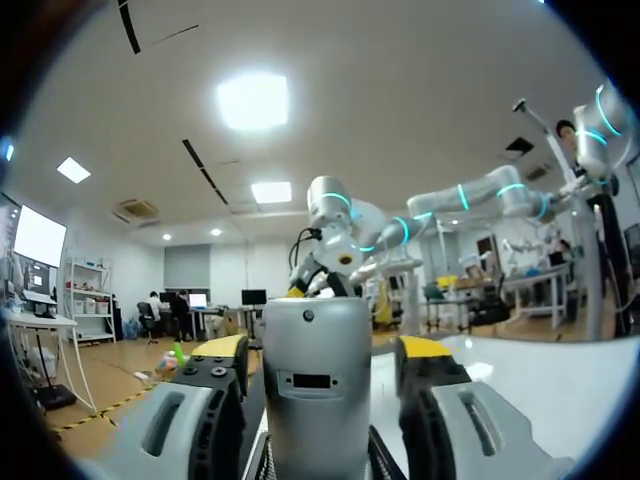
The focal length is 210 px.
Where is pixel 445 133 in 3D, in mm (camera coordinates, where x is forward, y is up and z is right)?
(2068, 1434, 1513)

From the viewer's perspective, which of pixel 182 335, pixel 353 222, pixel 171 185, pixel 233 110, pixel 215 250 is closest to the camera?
pixel 353 222

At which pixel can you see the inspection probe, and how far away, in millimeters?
(315, 399), 68 millimeters

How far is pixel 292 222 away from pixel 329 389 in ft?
14.499

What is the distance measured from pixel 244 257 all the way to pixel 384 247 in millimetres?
4581

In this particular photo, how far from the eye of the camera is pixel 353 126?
80.81 inches

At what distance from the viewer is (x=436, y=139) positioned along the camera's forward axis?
2201mm

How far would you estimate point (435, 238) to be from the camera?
472.8cm

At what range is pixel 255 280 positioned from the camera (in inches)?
181.86

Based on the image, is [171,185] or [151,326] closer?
[171,185]

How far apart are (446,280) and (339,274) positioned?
15.903 ft

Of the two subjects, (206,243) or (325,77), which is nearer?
(325,77)

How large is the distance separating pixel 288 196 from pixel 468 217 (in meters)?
4.463

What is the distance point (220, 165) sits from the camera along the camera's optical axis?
2371mm

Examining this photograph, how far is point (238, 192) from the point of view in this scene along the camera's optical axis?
3.107 metres

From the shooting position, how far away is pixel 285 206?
3843 mm

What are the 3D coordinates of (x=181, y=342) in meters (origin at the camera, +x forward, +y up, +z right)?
(3.361, -1.989, -3.002)

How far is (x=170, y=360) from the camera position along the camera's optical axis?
1562 mm
